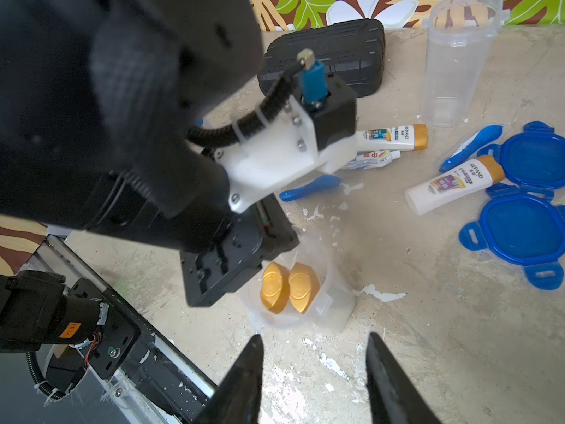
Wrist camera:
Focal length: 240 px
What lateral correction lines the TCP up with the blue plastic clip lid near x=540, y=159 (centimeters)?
Right 29.8 cm.

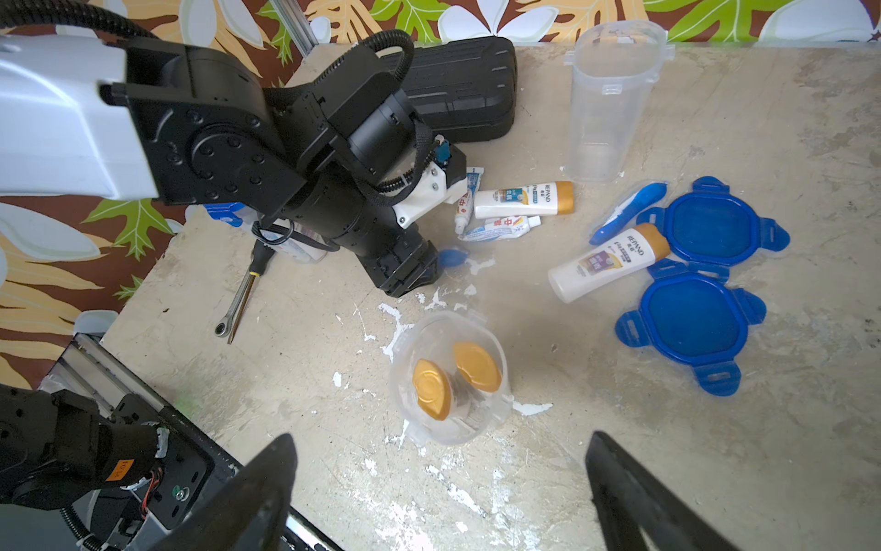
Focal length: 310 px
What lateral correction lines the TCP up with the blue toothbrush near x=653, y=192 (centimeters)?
Right 24.1 cm.

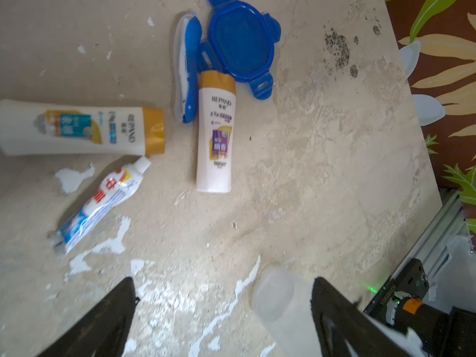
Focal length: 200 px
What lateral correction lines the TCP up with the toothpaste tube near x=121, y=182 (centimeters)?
Left 9.4 cm.

